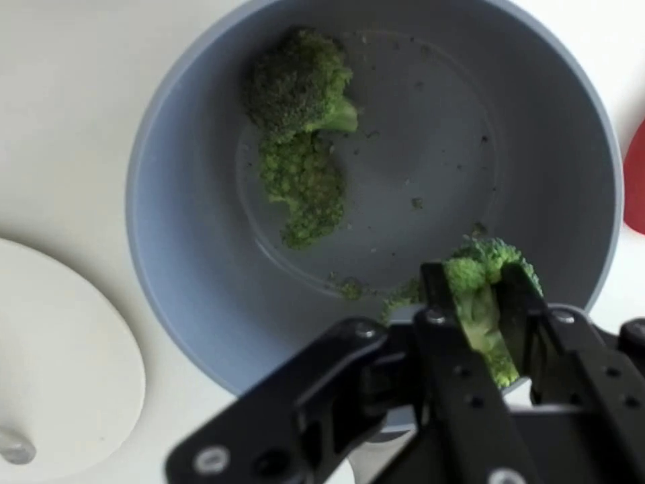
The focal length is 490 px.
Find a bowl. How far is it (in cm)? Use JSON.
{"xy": [482, 146], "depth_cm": 29.9}
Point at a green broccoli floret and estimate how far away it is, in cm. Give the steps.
Pixel: (297, 103)
Edge pixels: (244, 91), (351, 77)
Apparent size = sqrt((351 - 244)^2 + (91 - 77)^2) = 108 px
True size: about 5.5 cm
Distance = focal length * true size / apparent size = 490 * 5.5 / 108 = 25.0 cm
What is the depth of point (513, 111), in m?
0.276
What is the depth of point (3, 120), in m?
0.285
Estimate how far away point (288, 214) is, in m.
0.302
